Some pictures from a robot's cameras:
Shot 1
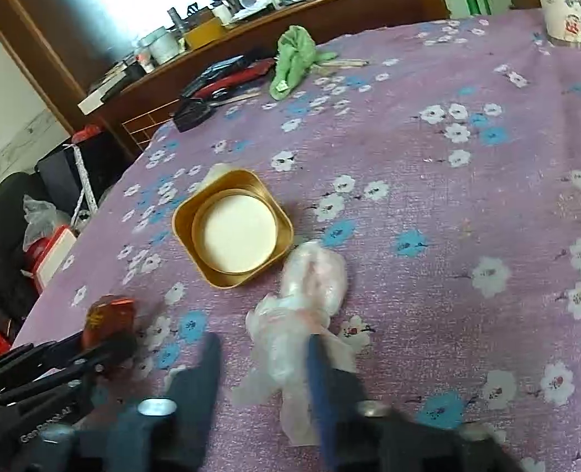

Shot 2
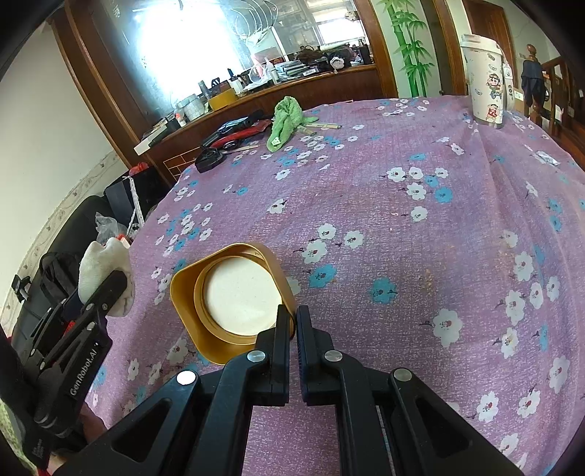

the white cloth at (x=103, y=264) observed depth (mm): 134
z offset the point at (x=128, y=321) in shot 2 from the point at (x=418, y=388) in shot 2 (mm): 180
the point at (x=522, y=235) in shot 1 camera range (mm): 165
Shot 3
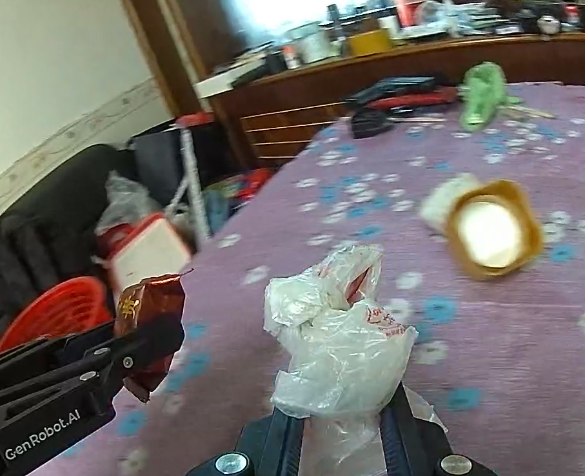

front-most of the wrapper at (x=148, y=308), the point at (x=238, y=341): wrapper at (x=148, y=308)
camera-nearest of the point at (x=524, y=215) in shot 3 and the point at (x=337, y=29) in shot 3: point at (x=524, y=215) in shot 3
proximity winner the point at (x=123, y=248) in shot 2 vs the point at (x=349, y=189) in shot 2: point at (x=123, y=248) in shot 2
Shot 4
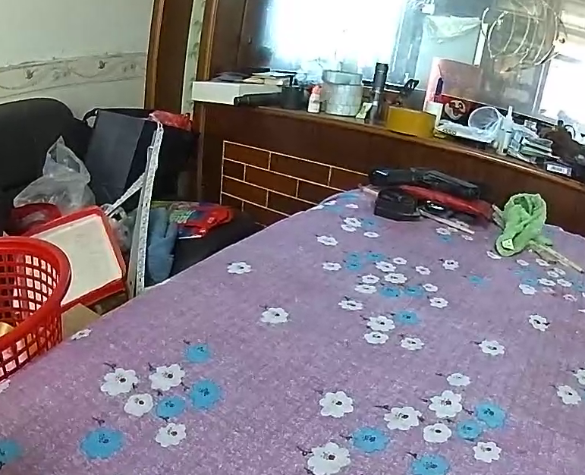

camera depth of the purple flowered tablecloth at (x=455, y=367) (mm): 338
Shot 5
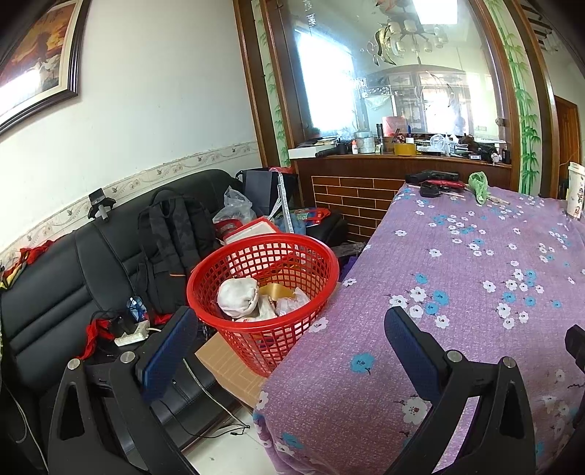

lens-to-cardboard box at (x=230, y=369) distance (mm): 347
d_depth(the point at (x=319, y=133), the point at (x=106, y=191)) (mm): 442
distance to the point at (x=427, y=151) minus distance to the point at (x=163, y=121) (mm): -259
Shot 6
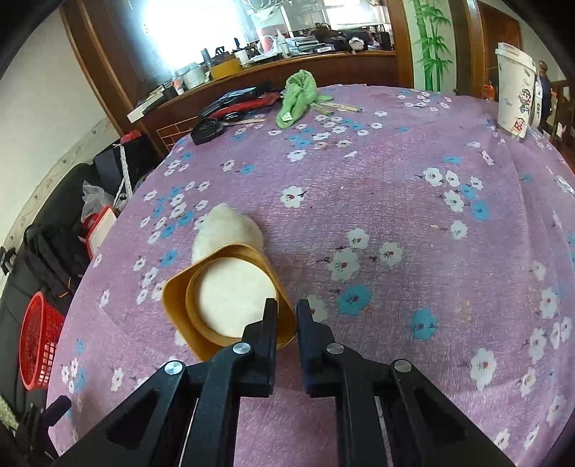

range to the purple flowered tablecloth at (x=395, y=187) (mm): 187
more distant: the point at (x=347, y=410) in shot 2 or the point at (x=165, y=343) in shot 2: point at (x=165, y=343) in shot 2
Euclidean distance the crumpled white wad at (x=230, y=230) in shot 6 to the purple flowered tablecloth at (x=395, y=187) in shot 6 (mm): 158
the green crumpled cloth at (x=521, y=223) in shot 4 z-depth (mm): 617
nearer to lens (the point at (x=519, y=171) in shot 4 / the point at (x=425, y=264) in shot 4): point at (x=425, y=264) in shot 4
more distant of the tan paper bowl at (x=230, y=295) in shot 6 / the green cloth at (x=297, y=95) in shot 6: green cloth
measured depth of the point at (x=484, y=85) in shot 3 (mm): 540
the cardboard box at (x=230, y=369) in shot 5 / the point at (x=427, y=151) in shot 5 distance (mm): 1062
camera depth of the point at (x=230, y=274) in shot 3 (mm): 410
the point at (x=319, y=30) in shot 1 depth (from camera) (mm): 677
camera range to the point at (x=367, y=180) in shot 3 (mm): 484
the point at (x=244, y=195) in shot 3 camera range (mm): 1176
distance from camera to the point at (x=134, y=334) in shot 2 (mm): 216
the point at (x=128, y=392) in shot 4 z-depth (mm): 285
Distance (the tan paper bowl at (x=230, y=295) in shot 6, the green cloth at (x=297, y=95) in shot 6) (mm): 372
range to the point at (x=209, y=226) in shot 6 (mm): 144
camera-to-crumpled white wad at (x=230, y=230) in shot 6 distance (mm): 139
